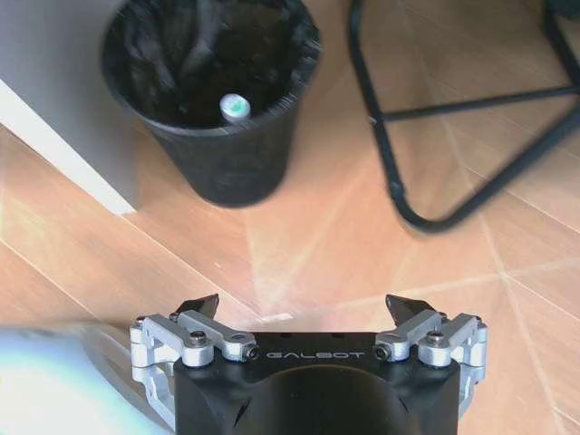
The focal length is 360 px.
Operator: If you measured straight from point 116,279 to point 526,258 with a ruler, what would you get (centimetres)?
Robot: 75.5 centimetres
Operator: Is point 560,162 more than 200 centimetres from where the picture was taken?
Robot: No
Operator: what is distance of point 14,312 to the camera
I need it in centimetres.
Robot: 62.1 centimetres
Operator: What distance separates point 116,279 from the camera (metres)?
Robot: 0.642 metres
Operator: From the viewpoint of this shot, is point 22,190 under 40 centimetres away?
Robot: No
